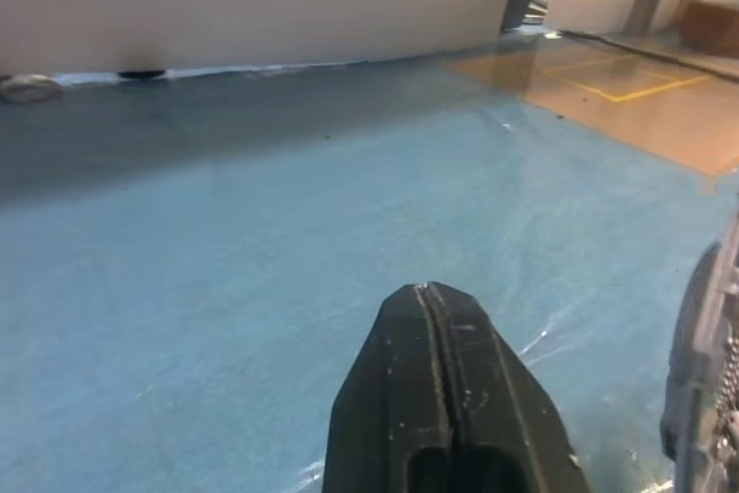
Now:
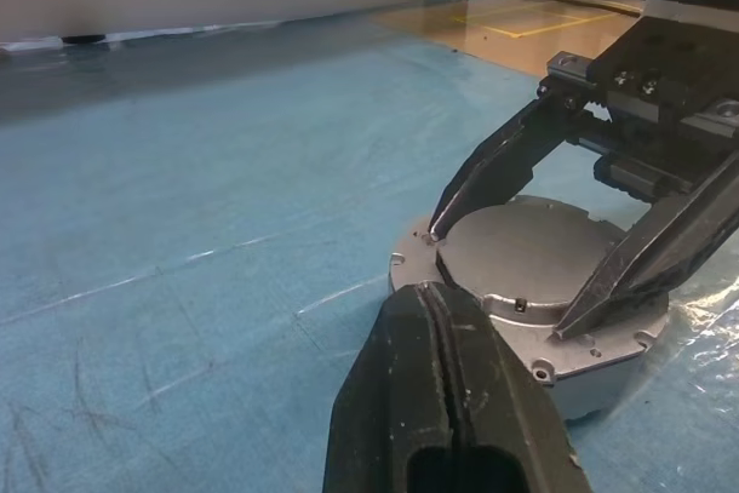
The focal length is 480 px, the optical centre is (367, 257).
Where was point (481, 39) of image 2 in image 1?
[580, 101]
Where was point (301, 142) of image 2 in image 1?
[427, 245]
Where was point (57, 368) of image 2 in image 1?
out of view
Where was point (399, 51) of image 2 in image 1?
[495, 112]
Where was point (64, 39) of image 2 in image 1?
[121, 74]
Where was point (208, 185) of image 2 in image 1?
[333, 312]
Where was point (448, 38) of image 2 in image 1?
[543, 97]
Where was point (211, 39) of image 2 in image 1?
[281, 81]
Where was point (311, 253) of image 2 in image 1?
hidden
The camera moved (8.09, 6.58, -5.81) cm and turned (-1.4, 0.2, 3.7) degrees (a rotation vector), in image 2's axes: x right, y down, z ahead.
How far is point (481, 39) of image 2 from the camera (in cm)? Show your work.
Match in image 1: (580, 101)
Lens distortion: small
Corrected for the turn = (580, 101) rotated by (1.4, -0.2, -3.7) degrees = (569, 75)
Disparity in x = 569 − 481 = 88 px
Pixels from centre = 569 − 367 = 202 px
Depth = (focal length × move right − pixels from centre × move ahead) ÷ disparity = (480 × 8.09 − 202 × (-5.81)) ÷ 88 = (3883.2 − (-1173.62)) ÷ 88 = 5056.82 ÷ 88 = 57.5 cm
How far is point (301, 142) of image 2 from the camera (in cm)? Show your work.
Match in image 1: (427, 245)
Lens distortion: small
Corrected for the turn = (427, 245) rotated by (1.4, -0.2, -3.7) degrees = (424, 229)
Disparity in x = 424 − 301 = 123 px
Pixels from centre = 424 − 367 = 57 px
Depth = (focal length × move right − pixels from centre × move ahead) ÷ disparity = (480 × 8.09 − 57 × (-5.81)) ÷ 123 = (3883.2 − (-331.17)) ÷ 123 = 4214.37 ÷ 123 = 34.3 cm
